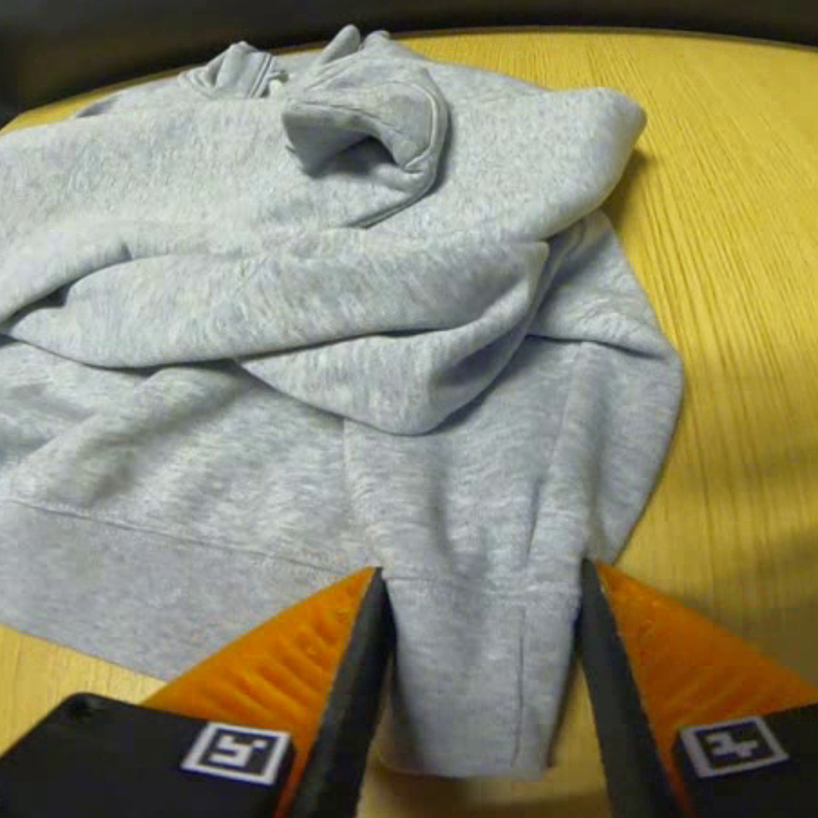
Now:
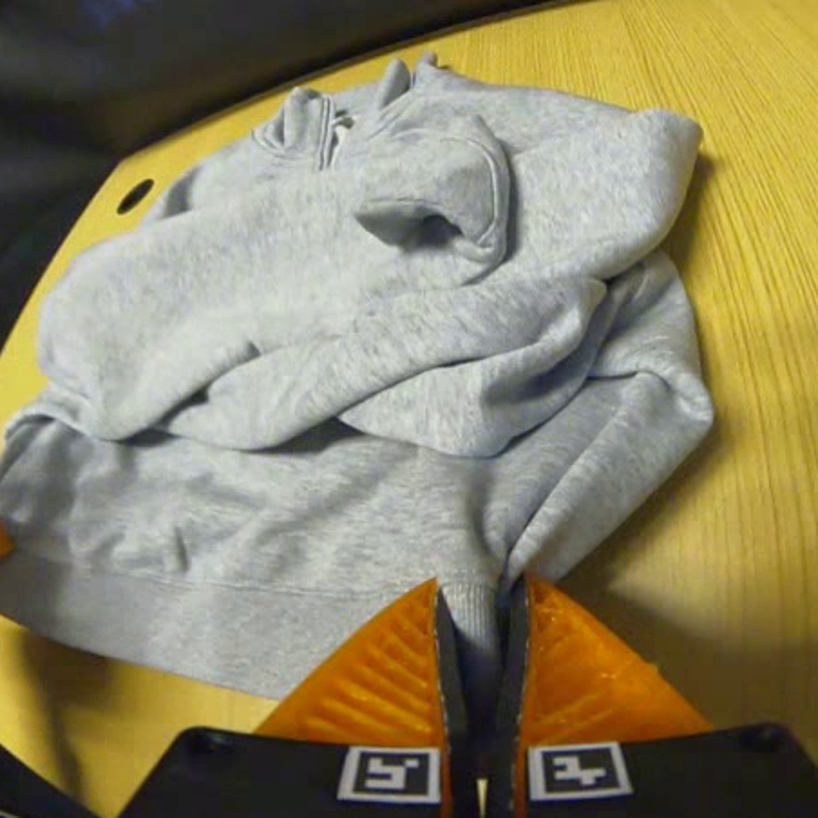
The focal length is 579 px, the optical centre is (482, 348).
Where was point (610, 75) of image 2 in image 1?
[556, 80]
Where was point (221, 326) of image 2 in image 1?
[99, 228]
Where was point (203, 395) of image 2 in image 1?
[61, 296]
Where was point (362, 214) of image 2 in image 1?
[292, 116]
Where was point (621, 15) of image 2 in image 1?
[578, 35]
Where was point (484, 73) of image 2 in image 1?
[432, 56]
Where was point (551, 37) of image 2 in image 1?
[505, 42]
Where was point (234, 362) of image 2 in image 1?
[102, 263]
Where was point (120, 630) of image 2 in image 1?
out of view
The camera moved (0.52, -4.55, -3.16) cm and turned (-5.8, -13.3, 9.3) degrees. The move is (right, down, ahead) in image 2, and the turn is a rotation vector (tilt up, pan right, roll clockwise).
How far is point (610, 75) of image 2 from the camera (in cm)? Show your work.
Match in image 1: (556, 80)
Lens distortion: too large to triangulate
Depth by eye ≈ 36.0 cm
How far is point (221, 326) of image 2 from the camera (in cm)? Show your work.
Match in image 1: (99, 228)
Lens distortion: too large to triangulate
Depth by eye ≈ 26.4 cm
